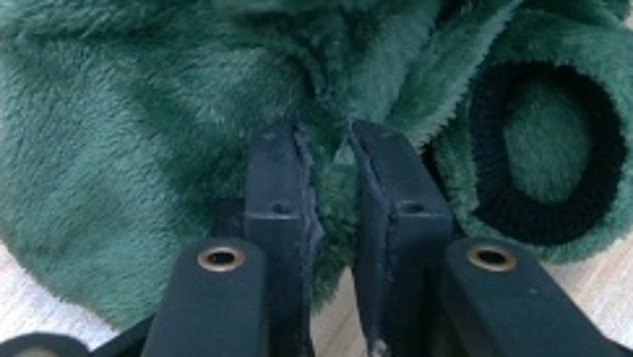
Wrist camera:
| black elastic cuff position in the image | <550, 155> |
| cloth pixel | <144, 87> |
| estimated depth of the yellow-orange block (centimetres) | Yellow-orange block not visible |
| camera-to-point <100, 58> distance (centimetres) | 10.0 |
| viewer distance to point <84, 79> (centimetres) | 9.8 |
